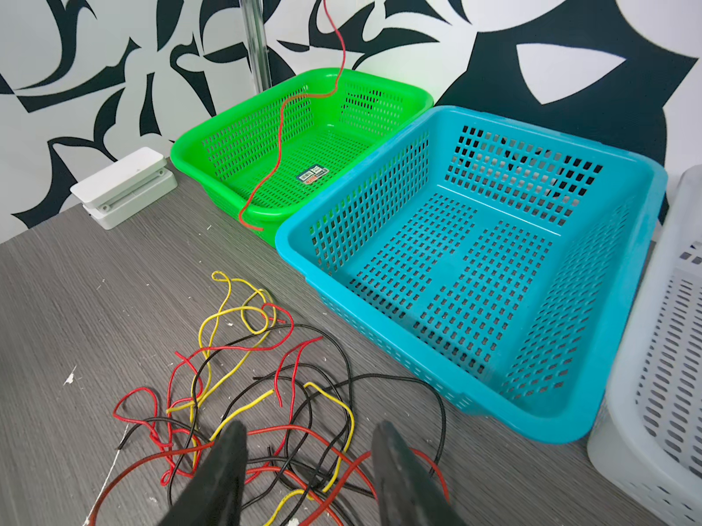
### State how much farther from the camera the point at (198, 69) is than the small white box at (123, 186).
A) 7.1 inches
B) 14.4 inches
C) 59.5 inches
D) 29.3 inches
A) 7.1 inches

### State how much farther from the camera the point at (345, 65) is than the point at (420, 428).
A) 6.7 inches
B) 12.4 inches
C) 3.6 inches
B) 12.4 inches

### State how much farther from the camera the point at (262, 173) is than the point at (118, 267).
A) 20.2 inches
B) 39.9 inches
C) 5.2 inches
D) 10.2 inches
C) 5.2 inches

